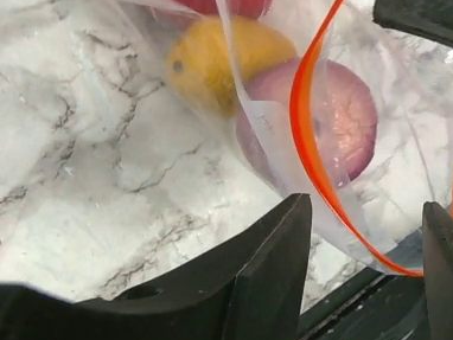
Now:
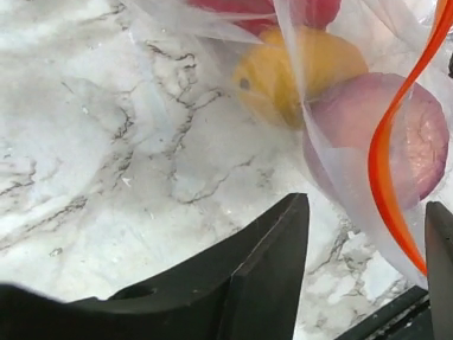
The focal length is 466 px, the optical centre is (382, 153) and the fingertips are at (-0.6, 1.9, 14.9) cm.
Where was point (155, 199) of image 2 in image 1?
[100, 188]
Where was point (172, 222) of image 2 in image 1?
[119, 211]
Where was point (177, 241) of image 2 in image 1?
[125, 230]
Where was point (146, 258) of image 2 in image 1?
[92, 249]
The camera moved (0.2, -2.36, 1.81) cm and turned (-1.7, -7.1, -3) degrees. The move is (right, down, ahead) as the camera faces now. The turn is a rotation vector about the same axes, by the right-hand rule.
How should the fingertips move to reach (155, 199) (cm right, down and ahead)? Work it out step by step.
In image 1: (100, 188)
Lens distortion: small
Corrected for the turn = (100, 188) rotated by (1.7, 7.1, 3) degrees = (173, 160)
Disparity in y = 160 − 199 = -39 px
Pixels from centre = 160 − 153 = 7 px
Depth = (focal length × move down − pixels from centre × move ahead) ÷ disparity = (466 × (-2.36) − 7 × 1.81) ÷ (-39) = (-1099.76 − 12.67) ÷ (-39) = -1112.43 ÷ (-39) = 28.5 cm
Right of the camera = (x − centre x) × depth ÷ focal length = (155 − 382) × 28.5 ÷ 466 = -13.9 cm
Down from the camera = (y − centre y) × depth ÷ focal length = (199 − 153) × 28.5 ÷ 466 = 2.8 cm
Offset = (right, down, depth) − fingertips = (-13.9, 2.8, 28.5) − (-0.6, 1.9, 14.9) = (-13.3, 0.9, 13.6) cm
Is that point where the fingertips would close? no
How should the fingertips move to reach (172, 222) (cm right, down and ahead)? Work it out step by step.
In image 1: (119, 211)
Lens distortion: small
Corrected for the turn = (119, 211) rotated by (1.7, 7.1, 3) degrees = (189, 182)
Disparity in y = 182 − 222 = -40 px
Pixels from centre = 182 − 153 = 29 px
Depth = (focal length × move down − pixels from centre × move ahead) ÷ disparity = (466 × (-2.36) − 29 × 1.81) ÷ (-40) = (-1099.76 − 52.49) ÷ (-40) = -1152.25 ÷ (-40) = 28.8 cm
Right of the camera = (x − centre x) × depth ÷ focal length = (172 − 382) × 28.8 ÷ 466 = -13.0 cm
Down from the camera = (y − centre y) × depth ÷ focal length = (222 − 153) × 28.8 ÷ 466 = 4.3 cm
Offset = (right, down, depth) − fingertips = (-13.0, 4.3, 28.8) − (-0.6, 1.9, 14.9) = (-12.4, 2.4, 13.9) cm
Is that point where the fingertips would close? no
